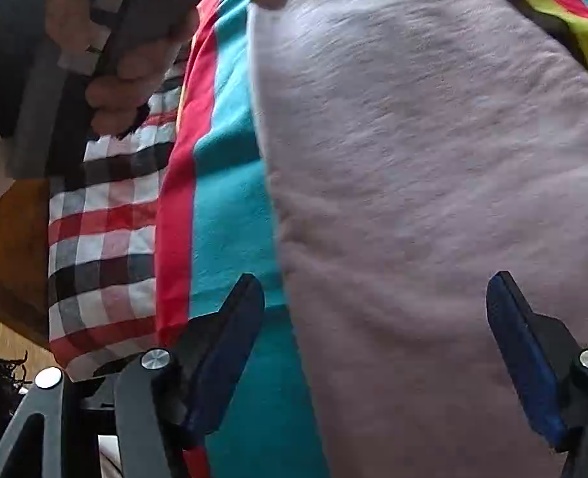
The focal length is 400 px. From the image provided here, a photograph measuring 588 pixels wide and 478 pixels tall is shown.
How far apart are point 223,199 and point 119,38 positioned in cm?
10.0

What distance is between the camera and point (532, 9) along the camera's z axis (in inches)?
9.38

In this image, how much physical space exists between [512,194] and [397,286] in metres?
0.074

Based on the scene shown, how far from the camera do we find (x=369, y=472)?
0.422ft

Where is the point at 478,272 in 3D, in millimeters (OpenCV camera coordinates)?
(76, 16, 153)

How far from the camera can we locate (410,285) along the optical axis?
160mm

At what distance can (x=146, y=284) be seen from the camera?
427 millimetres

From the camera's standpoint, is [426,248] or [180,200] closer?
[426,248]

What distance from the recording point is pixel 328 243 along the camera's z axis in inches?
7.12

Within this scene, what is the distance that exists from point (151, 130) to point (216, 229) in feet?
1.356

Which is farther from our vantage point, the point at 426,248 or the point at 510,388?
the point at 426,248

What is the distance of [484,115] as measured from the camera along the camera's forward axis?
0.639 feet

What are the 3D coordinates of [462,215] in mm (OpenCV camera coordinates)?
(76, -10, 169)

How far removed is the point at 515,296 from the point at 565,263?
0.079m

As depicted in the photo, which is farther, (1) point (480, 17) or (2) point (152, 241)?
(2) point (152, 241)

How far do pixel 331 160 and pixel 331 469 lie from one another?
0.149 metres

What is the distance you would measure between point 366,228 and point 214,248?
0.077 metres

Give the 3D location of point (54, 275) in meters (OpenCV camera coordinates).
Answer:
(-0.305, 0.056, 0.434)

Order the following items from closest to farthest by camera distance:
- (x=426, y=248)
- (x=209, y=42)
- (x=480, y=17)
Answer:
(x=426, y=248)
(x=480, y=17)
(x=209, y=42)

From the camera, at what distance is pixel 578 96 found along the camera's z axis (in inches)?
6.78

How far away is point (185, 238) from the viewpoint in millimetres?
209

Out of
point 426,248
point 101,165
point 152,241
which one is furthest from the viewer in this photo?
point 101,165

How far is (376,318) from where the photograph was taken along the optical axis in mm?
157
